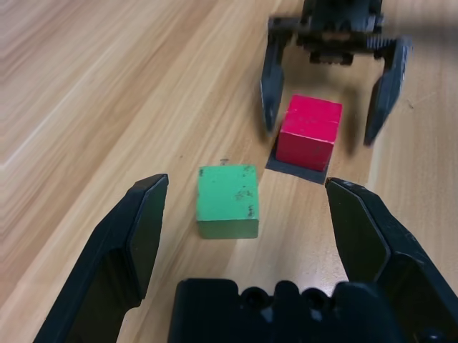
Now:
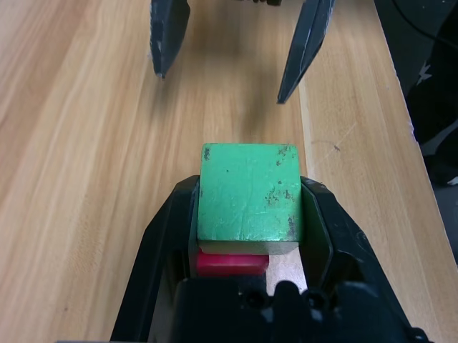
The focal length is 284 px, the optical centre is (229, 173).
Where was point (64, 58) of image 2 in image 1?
[209, 16]
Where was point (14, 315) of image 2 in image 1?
[152, 154]
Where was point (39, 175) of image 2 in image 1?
[180, 83]
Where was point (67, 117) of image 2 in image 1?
[205, 52]
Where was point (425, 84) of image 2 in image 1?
out of view
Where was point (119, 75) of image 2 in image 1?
[246, 31]
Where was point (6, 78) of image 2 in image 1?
[169, 24]
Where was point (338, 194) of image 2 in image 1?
[401, 137]
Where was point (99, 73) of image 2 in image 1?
[232, 28]
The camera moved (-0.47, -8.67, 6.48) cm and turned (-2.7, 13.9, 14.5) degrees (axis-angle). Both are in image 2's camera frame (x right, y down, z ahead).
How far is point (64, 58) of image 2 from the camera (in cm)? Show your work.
Match in image 1: (209, 16)
Lens distortion: small
Corrected for the turn = (209, 16) rotated by (2.7, -13.9, -14.5) degrees = (91, 7)
Parallax in y = 7 - 58 = -51 px
Pixels from centre = 7 - 173 = -166 px
Depth = (focal length × move down - pixels from centre × move ahead) / parallax = (284 × (-8.67) - (-166) × 6.48) / (-51) = (-2462.28 - (-1075.68)) / (-51) = -1386.6 / (-51) = 27.2 cm
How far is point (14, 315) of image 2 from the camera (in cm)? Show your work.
Match in image 1: (152, 154)
Lens distortion: small
Corrected for the turn = (152, 154) rotated by (2.7, -13.9, -14.5) degrees = (67, 169)
Parallax in y = 169 - 315 = -146 px
Pixels from centre = 169 - 173 = -4 px
Depth = (focal length × move down - pixels from centre × move ahead) / parallax = (284 × (-8.67) - (-4) × 6.48) / (-146) = (-2462.28 - (-25.92)) / (-146) = -2436.36 / (-146) = 16.7 cm
